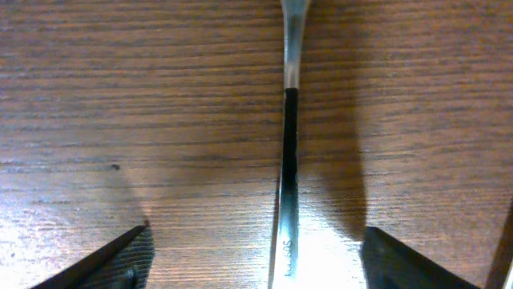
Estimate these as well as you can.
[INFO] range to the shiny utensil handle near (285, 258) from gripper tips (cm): 1.8
